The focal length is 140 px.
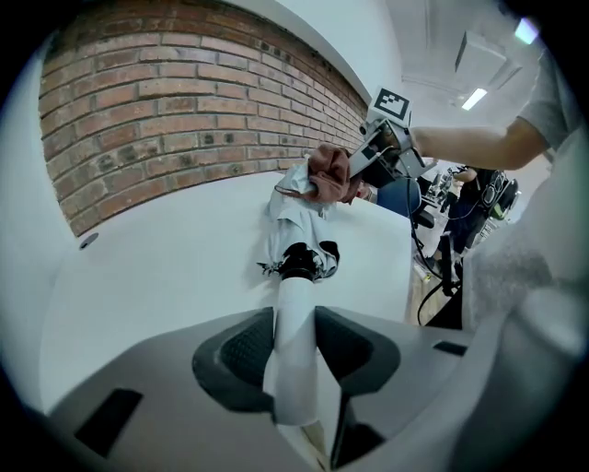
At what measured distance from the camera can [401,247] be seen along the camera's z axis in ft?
0.781

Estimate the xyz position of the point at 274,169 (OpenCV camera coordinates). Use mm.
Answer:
(-95, -355, 665)

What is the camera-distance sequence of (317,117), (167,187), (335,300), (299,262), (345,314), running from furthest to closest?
(317,117) > (167,187) > (335,300) > (299,262) > (345,314)

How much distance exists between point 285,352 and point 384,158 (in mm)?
311

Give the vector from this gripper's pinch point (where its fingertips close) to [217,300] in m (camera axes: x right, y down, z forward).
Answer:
(-0.089, 0.012, 0.022)

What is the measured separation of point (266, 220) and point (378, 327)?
0.243 meters

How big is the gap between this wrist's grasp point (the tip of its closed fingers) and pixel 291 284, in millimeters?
19

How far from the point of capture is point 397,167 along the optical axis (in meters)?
0.195

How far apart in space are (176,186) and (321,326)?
54.4 cm

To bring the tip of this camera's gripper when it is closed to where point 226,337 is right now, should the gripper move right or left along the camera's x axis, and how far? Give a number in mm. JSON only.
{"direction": "left", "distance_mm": 39}

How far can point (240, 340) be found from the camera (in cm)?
5.9

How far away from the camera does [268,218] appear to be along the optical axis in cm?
27.7

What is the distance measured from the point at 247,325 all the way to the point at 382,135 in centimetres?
29.9

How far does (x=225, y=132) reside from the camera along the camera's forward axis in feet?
1.316

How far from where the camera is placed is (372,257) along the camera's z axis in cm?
20.8

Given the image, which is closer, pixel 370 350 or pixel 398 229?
pixel 370 350

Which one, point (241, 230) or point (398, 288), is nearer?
point (398, 288)

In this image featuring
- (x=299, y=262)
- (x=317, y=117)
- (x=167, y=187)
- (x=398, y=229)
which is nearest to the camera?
(x=299, y=262)

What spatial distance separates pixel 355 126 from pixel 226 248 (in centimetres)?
163.9

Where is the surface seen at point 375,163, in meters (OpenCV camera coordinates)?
(0.154, -0.142, 0.224)

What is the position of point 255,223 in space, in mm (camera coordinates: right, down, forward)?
(-72, -29, 257)

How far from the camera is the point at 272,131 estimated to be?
54.4 cm

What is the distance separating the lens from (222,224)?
24.5 cm

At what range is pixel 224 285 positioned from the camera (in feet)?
0.484

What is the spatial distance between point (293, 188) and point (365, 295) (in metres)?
0.177

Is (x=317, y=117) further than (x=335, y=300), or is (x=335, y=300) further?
(x=317, y=117)

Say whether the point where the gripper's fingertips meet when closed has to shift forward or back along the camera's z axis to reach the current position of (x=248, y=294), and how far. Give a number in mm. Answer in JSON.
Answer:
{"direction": "forward", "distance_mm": 33}
